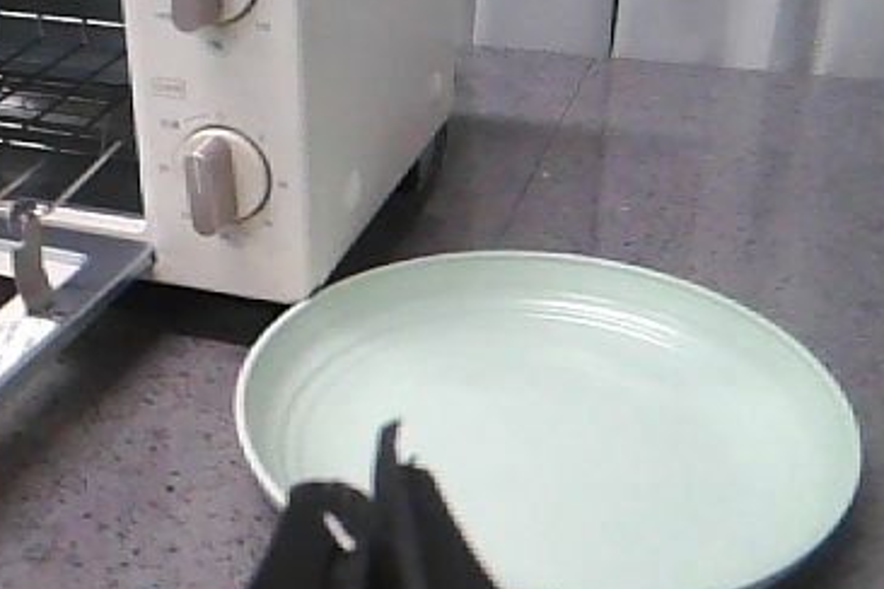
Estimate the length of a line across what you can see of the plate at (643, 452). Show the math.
Real size: about 19.1 cm
Opposite edges: (302, 305), (811, 550)
Apparent size = sqrt((811 - 302)^2 + (550 - 305)^2) = 565 px
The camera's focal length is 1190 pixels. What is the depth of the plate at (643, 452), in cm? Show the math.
Distance = focal length * real size / apparent size = 1190 * 19.1 / 565 = 40.2 cm
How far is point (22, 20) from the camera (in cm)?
68.1
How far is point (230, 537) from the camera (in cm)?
36.8
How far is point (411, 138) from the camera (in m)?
0.538
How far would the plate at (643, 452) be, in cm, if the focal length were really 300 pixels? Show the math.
Distance = focal length * real size / apparent size = 300 * 19.1 / 565 = 10.1 cm
